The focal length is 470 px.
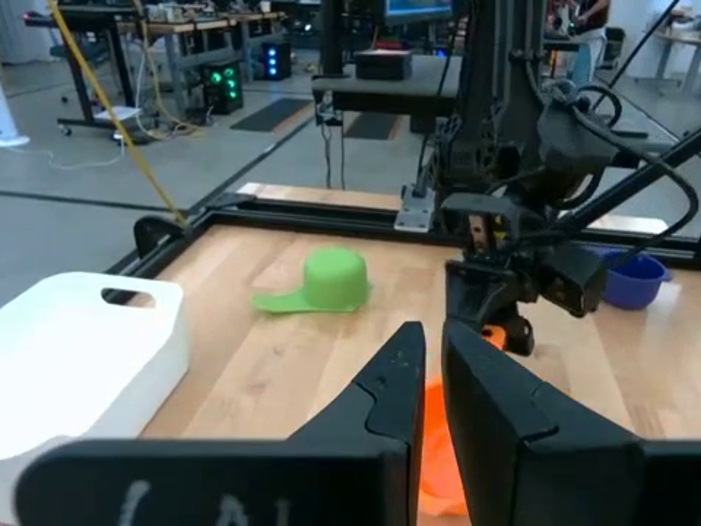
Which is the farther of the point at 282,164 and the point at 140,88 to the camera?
the point at 140,88

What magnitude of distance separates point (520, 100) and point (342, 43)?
73.8 centimetres

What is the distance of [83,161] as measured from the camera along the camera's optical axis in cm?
363.1

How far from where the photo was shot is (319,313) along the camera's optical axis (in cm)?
54.4

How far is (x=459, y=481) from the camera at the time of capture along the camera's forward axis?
34.3 cm

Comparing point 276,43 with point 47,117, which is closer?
point 47,117

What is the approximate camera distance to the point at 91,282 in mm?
462

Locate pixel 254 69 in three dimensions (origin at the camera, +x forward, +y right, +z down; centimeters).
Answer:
(571.9, -111.8, -229.0)

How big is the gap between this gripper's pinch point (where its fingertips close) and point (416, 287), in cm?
48.4

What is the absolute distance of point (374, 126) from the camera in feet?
14.74

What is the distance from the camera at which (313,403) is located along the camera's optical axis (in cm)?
42.2

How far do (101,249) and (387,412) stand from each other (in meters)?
2.71

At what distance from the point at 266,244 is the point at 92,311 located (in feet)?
0.87

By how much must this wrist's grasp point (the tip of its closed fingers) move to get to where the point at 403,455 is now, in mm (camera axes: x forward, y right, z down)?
(-56, -14, 1)

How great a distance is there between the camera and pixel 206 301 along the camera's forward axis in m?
0.56

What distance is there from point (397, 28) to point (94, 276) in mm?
897

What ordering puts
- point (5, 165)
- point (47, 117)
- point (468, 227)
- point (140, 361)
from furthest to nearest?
point (47, 117)
point (5, 165)
point (140, 361)
point (468, 227)

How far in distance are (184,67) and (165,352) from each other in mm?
4823

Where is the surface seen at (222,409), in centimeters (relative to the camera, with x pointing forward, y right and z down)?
(41.8, -11.0, 12.7)

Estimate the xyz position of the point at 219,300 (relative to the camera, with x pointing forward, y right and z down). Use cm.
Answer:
(56.7, -15.1, 4.4)

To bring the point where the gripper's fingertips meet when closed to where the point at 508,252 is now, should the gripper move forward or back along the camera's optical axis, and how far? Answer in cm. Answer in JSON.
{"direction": "forward", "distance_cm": 24.1}

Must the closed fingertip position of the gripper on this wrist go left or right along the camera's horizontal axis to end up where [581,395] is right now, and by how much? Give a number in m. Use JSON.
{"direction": "right", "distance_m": 0.196}

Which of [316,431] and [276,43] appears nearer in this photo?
[316,431]

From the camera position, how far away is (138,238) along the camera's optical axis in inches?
26.97

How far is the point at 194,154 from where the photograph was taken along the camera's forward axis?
12.496 feet

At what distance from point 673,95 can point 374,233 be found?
5.54 m

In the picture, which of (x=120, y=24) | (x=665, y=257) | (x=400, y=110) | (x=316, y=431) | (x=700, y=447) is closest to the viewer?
(x=700, y=447)
